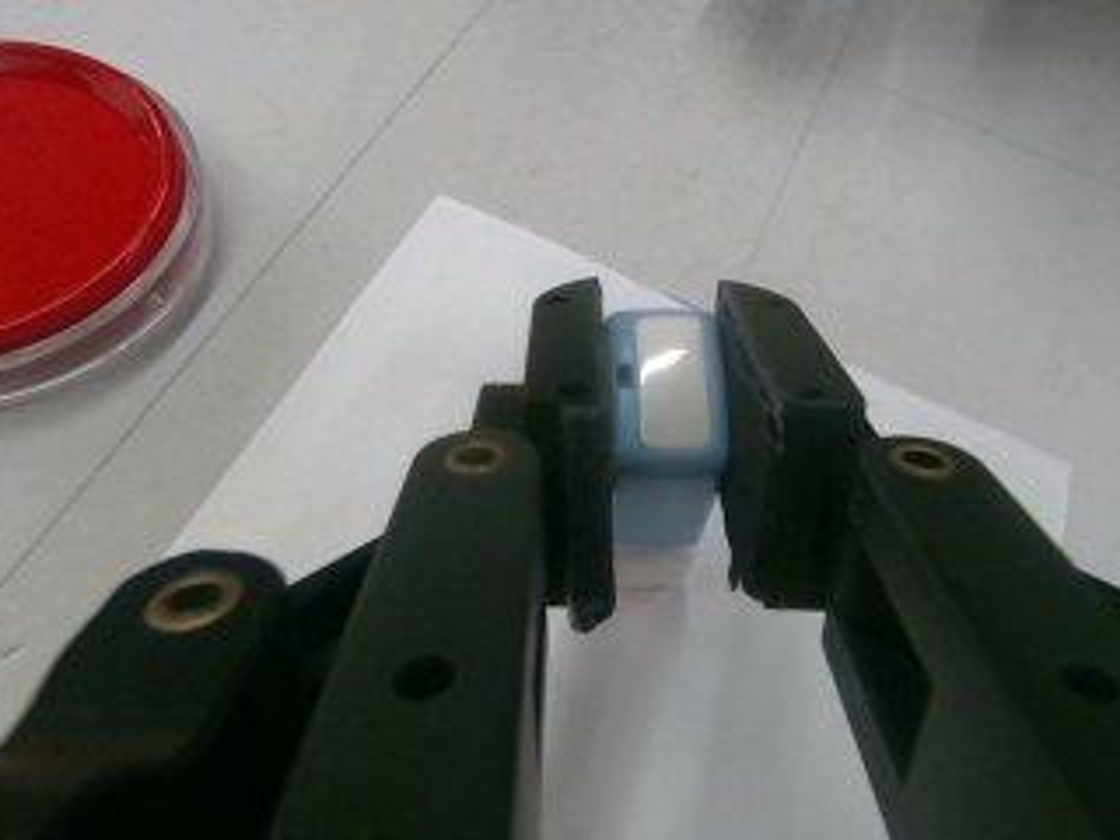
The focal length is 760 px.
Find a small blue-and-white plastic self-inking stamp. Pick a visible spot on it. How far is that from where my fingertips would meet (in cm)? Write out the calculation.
Where the fingertips would meet: pixel (639, 387), depth ≈ 10.8 cm
Small blue-and-white plastic self-inking stamp: pixel (663, 341), depth ≈ 10.7 cm
Ahead = object depth - fingertip depth = 10.7 - 10.8 = -0.1 cm
Right of the fingertips ≈ 0.3 cm
Down from the fingertips ≈ -0.6 cm
Distance = √(ahead² + right² + down²) = √((-0.1)² + 0.3² + (-0.6)²) = 0.7 cm
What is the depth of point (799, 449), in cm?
8.5
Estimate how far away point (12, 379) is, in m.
0.134
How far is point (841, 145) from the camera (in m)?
0.196
